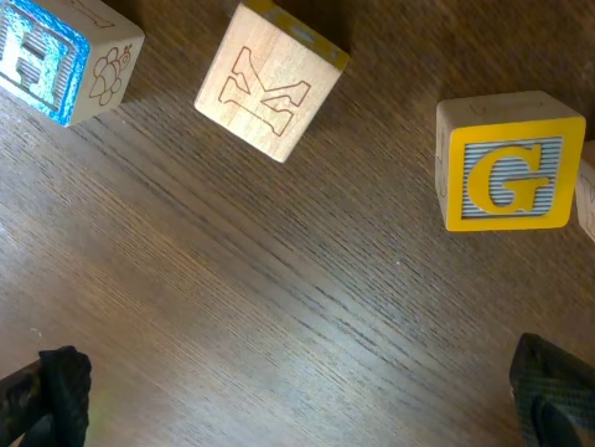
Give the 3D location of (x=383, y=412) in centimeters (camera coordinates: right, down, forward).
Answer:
(4.3, 9.5, 20.3)

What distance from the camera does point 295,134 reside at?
0.367 ft

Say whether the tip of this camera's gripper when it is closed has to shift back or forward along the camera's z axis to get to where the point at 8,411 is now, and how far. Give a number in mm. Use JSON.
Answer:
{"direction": "back", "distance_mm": 29}

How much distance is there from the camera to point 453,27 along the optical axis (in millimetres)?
117

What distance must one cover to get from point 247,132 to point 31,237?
140 mm

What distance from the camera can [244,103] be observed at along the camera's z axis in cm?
11.0

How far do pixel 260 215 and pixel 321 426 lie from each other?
13.0 centimetres

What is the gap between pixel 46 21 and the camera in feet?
0.355

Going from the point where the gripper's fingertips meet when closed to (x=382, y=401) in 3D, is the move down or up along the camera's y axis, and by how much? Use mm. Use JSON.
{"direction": "down", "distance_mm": 54}

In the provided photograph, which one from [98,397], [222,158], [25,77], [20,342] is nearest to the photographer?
[98,397]

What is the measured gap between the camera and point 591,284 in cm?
14.8

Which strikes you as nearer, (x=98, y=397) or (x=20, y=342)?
(x=98, y=397)

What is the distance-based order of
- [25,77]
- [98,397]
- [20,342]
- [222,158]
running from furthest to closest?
[20,342], [222,158], [25,77], [98,397]

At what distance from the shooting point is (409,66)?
12.4cm

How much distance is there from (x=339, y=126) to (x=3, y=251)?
0.179 meters

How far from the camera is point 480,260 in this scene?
0.151 m

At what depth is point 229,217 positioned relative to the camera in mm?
163

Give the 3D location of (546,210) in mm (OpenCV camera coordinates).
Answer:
(66, -3, 108)

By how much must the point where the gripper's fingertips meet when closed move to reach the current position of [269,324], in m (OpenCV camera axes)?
(-0.010, 0.013, 0.092)

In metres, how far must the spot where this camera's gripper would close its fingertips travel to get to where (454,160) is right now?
0.068

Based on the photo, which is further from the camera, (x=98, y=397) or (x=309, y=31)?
(x=309, y=31)

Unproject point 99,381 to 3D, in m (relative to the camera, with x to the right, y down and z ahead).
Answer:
(-0.046, 0.036, 0.091)

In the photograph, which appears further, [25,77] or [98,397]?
[25,77]

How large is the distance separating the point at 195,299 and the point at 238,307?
0.021 m

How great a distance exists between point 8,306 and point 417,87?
0.775ft

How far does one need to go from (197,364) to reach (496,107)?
18.1 cm

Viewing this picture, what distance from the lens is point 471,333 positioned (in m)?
0.169
